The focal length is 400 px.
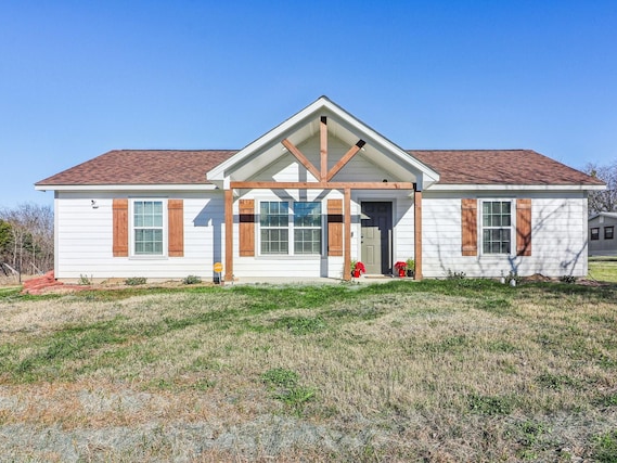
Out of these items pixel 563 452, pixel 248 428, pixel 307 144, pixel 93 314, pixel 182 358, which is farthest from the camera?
pixel 307 144

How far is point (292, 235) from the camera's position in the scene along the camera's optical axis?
1217cm

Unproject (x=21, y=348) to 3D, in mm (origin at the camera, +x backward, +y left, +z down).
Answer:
(-5186, 3582, 1461)

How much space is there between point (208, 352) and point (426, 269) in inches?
343

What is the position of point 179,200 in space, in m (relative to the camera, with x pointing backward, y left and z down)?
(-11.99, 3.77, -0.92)

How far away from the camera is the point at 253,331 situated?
5.78 metres

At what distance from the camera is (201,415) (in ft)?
10.2

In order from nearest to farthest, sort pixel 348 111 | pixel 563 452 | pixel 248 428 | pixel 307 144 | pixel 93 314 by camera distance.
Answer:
pixel 563 452 < pixel 248 428 < pixel 93 314 < pixel 348 111 < pixel 307 144

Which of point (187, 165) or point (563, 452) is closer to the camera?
point (563, 452)

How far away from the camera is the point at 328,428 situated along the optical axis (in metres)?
2.87

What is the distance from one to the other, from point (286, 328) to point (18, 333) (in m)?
3.90

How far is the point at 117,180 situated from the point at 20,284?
5.87m

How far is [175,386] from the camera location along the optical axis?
12.3 ft

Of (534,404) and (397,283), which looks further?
(397,283)

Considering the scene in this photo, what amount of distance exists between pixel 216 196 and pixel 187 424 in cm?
957

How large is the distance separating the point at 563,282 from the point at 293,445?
37.3 ft

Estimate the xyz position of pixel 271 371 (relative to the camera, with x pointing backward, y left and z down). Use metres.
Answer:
(-4.04, 0.36, 1.39)

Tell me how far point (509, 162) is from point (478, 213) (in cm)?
308

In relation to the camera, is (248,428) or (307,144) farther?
(307,144)

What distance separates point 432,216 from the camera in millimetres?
12082

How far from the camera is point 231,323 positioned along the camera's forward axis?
6.33 meters

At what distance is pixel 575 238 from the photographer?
1187cm

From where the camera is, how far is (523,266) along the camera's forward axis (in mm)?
11974
